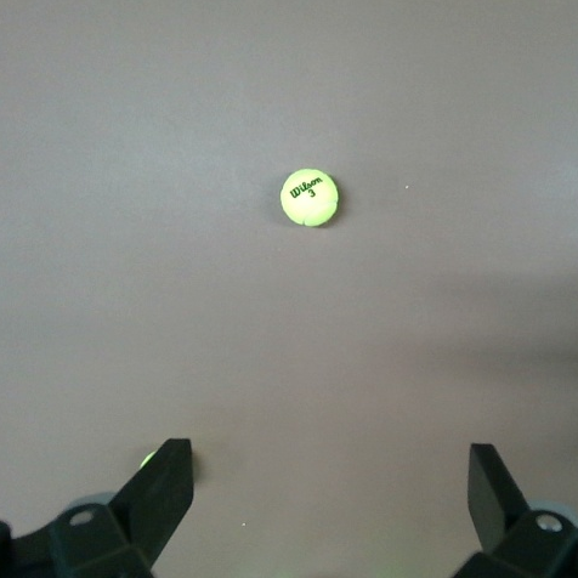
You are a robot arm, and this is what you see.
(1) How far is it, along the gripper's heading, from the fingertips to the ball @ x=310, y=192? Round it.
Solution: 15 in.
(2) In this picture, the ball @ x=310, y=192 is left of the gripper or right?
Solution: Left.
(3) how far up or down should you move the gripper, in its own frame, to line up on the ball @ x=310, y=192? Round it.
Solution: Up 6 in.
